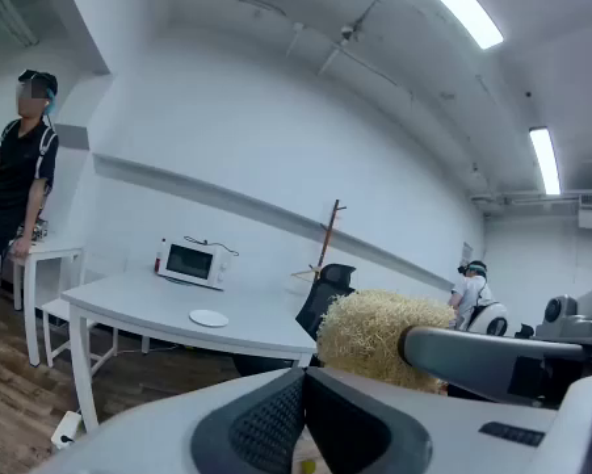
(1) What is the range offset of point (330, 247) behind point (217, 126)? No need to be exact.
Solution: about 0.4 m
(2) Which one is less deep in the scene, point (423, 243) or point (315, 137)?
Solution: point (315, 137)
(3) What's nearer the camera in this picture, point (340, 280) or point (349, 225)?
Solution: point (340, 280)
(4) In this picture, how far from the camera is point (204, 99)? No need to be exact.
Solution: about 1.5 m
(5) what is distance between point (423, 243) and point (340, 280)
No need to be exact.
Solution: about 1.6 m
(6) How far do you reckon point (204, 99) is from point (315, 137)? No need to be exact.
Solution: about 1.0 m
